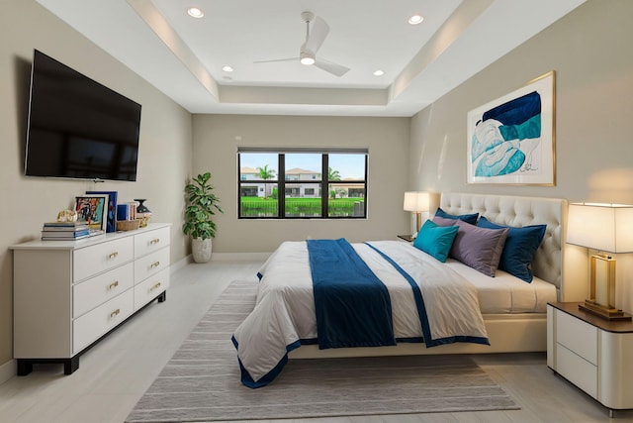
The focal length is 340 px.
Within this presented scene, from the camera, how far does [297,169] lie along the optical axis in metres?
6.16

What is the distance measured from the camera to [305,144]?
5.96 meters

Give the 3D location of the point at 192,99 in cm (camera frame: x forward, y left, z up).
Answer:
(497, 184, 165)

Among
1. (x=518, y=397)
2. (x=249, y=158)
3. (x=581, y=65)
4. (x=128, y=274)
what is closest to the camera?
(x=518, y=397)

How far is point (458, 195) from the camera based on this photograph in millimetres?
4105

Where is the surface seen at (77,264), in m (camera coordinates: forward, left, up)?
(2.29, 1.63, -0.36)

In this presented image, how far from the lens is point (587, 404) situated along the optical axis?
77.9 inches

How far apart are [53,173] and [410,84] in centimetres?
384

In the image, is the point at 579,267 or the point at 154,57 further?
the point at 154,57

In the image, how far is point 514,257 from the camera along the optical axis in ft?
8.77

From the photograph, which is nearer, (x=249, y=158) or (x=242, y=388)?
(x=242, y=388)

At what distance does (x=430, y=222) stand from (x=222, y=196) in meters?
3.70

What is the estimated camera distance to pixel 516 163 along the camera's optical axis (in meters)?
3.10

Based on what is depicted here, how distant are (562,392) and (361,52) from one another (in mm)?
3650

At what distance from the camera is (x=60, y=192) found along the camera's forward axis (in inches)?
106

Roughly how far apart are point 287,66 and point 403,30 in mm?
1546

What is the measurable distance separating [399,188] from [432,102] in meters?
1.65

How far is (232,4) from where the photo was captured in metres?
2.95

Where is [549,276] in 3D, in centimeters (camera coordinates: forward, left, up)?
(263, -183, -51)

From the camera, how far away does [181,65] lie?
12.0ft

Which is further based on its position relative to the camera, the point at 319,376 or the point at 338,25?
the point at 338,25

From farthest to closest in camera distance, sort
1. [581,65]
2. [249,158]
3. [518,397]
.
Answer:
1. [249,158]
2. [581,65]
3. [518,397]

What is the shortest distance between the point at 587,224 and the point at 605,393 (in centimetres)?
94
